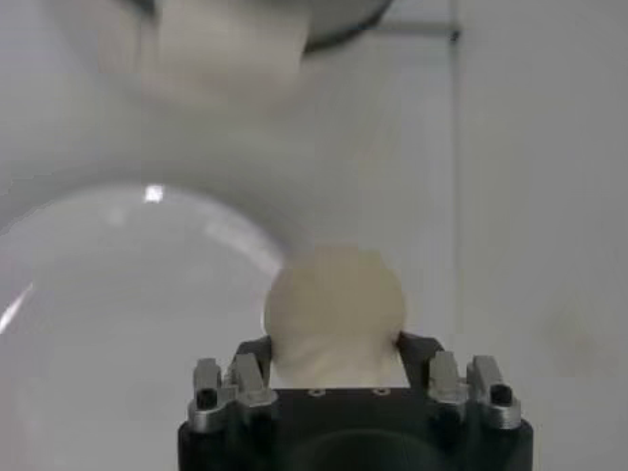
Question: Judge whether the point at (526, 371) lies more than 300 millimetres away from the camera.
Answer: Yes.

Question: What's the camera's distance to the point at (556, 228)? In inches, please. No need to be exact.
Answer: Maybe 18 inches.

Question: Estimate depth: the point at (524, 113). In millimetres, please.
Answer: About 506 millimetres.

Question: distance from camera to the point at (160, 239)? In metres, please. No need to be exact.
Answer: I'd say 0.40 metres.

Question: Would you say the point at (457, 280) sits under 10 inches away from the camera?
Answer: No.

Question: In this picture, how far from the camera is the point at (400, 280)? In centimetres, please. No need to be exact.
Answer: I'd estimate 52 centimetres.

